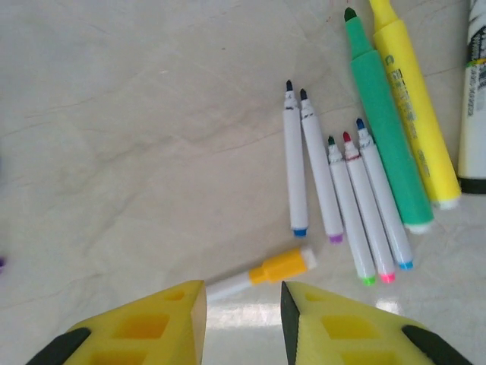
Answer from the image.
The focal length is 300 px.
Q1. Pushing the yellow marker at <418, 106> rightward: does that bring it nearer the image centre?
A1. no

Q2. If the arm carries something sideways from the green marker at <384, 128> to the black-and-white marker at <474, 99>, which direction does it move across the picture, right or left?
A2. right

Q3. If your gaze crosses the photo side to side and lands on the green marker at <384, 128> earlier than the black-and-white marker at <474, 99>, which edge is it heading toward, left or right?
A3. right

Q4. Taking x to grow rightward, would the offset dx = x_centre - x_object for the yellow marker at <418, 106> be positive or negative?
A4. negative

